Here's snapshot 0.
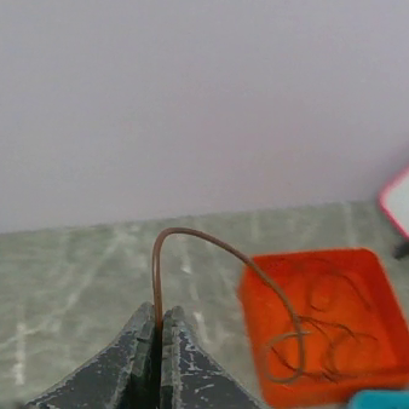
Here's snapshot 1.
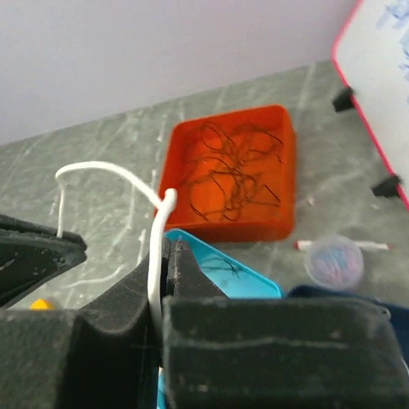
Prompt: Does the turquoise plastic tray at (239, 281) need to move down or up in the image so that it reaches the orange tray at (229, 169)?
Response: up

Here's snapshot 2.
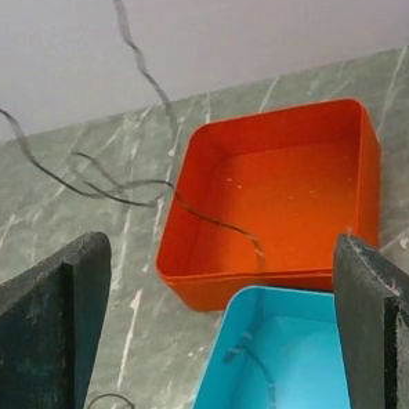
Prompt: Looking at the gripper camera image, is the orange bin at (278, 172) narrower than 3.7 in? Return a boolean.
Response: False

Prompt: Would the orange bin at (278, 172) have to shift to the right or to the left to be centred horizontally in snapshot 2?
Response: left

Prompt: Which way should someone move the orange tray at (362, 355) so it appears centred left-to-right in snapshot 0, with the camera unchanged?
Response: left

